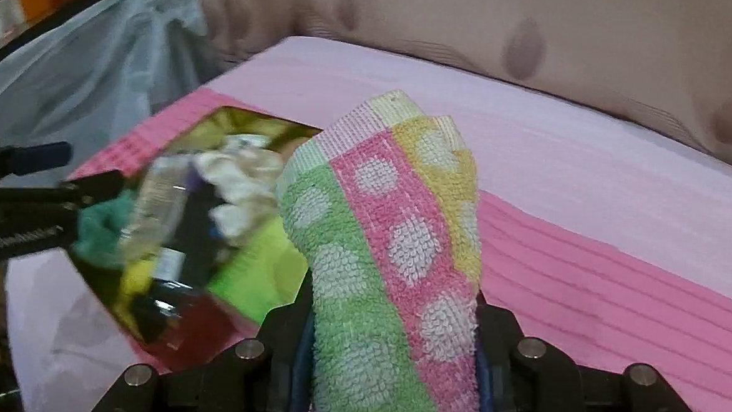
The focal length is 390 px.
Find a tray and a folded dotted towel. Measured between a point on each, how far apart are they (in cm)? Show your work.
Tray: at (243, 119), depth: about 39.2 cm
Folded dotted towel: at (393, 253), depth: about 9.6 cm
Difference in the image plane: about 18.0 cm
Depth difference = 39.2 - 9.6 = 29.6 cm
Straight-line distance = sqrt(difference in the image plane^2 + depth difference^2) = sqrt(18.0^2 + 29.6^2) = 34.6 cm
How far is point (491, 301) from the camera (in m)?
0.257
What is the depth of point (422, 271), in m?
0.094
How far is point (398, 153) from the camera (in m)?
0.114
